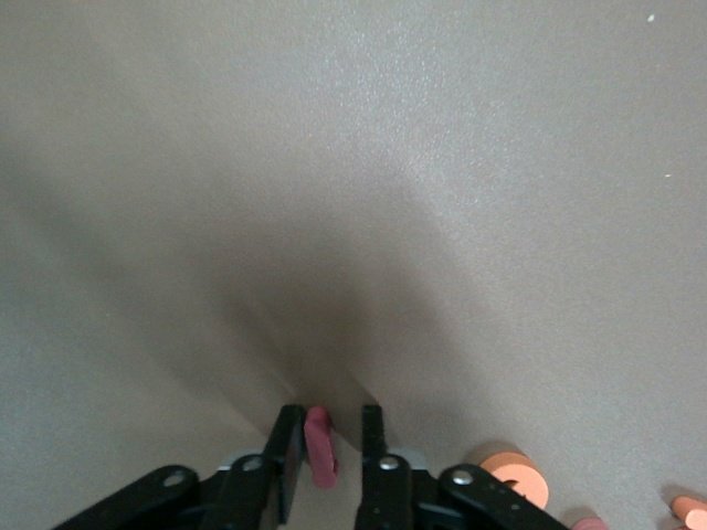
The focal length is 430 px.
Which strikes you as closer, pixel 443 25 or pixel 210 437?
pixel 443 25

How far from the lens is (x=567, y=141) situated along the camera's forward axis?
0.452 feet

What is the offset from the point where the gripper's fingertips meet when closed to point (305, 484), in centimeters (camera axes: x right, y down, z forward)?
(-0.9, 1.8, -0.5)

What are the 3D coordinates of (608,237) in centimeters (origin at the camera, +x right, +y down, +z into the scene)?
(8.5, -1.1, 14.3)

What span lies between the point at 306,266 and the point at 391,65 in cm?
7.0

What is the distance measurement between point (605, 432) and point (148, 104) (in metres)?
0.195

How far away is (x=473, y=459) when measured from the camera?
157 mm

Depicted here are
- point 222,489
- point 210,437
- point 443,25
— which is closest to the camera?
point 222,489

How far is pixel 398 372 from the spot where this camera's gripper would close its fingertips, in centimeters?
3.8

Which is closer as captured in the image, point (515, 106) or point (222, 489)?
point (222, 489)

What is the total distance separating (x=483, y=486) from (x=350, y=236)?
0.082 metres

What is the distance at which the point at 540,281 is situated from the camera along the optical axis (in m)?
0.146

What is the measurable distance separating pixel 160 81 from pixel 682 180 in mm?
173

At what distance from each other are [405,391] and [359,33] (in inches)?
4.73

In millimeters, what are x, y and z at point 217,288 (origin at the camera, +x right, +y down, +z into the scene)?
(-48, 6, 147)

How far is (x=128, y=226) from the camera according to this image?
0.144 m

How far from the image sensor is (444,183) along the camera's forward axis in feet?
0.461

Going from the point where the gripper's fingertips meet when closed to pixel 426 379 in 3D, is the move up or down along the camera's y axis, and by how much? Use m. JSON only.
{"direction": "up", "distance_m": 0.023}

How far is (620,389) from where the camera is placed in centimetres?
15.2

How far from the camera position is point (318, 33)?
0.133m

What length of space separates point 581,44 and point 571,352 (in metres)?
0.101

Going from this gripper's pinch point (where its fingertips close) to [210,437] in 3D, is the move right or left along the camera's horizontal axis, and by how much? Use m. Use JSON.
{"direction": "left", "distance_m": 0.044}

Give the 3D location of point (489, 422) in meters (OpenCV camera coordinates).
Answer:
(0.048, 0.055, 0.155)

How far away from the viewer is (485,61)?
134 mm

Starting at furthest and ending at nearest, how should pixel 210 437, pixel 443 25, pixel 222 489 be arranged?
pixel 210 437
pixel 443 25
pixel 222 489

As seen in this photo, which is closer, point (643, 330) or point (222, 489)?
point (222, 489)

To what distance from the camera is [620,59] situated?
133 mm
